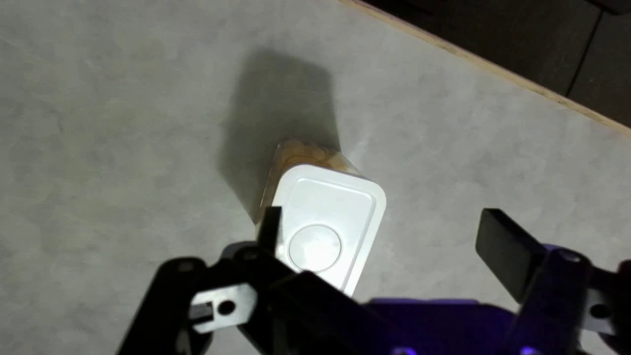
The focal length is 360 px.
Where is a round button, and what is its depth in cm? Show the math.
Position in the image: (314, 244)
Opposite edges: (289, 242), (340, 253)
Apparent size = sqrt((340 - 289)^2 + (253 - 242)^2) = 52 px
Physical size: about 5.0 cm
Depth = focal length * physical size / apparent size = 360 * 5.0 / 52 = 34.6 cm
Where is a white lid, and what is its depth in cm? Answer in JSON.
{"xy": [332, 201], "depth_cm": 33.2}
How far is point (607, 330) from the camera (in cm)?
11.5
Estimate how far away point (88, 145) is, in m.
0.45
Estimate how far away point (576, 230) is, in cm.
59.1
